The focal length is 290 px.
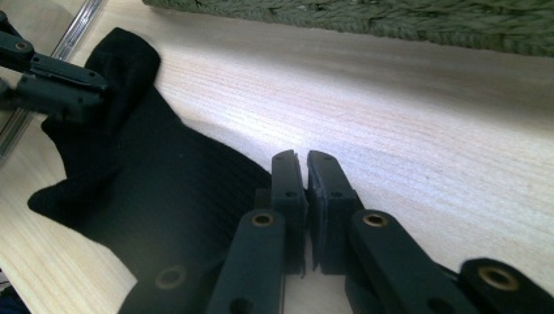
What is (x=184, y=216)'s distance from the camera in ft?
0.362

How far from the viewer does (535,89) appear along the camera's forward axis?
0.315 ft

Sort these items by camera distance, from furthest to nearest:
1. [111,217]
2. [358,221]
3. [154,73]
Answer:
[154,73] → [111,217] → [358,221]

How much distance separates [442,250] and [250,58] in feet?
0.403

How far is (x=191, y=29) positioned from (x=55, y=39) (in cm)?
15.5

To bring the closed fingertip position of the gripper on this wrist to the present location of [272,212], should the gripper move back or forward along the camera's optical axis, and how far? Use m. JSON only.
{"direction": "back", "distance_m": 0.040}

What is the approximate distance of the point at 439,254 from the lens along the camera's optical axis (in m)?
0.093

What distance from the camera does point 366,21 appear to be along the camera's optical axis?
12.0 cm

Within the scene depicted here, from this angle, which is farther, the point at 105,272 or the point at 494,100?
the point at 105,272

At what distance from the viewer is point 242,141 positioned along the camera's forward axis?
0.137m

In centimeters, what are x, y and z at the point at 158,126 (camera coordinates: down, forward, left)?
(-1.7, 15.9, 6.6)

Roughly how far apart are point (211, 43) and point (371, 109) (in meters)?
0.104

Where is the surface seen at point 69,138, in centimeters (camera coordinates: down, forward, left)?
(-1.2, 18.2, 13.3)

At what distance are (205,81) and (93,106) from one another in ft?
0.224

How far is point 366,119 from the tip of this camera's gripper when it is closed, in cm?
3.5

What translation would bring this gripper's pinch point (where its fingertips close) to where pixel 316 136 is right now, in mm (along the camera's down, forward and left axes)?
(-15, 10, -9)

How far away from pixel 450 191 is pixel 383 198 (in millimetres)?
22

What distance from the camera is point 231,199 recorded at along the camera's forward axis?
10.1 centimetres

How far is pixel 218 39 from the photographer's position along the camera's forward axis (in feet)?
0.543

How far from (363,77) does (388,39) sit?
20 mm

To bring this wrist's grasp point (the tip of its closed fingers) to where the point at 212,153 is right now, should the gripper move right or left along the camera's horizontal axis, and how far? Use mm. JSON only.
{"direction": "left", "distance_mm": 36}

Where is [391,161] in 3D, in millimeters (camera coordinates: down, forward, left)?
(2, 108, -44)

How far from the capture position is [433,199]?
0.323ft

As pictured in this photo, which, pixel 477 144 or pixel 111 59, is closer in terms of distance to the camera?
pixel 477 144

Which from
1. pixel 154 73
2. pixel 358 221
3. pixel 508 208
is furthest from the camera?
pixel 154 73

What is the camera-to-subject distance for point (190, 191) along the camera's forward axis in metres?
0.115

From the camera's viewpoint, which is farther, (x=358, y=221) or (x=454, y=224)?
(x=454, y=224)
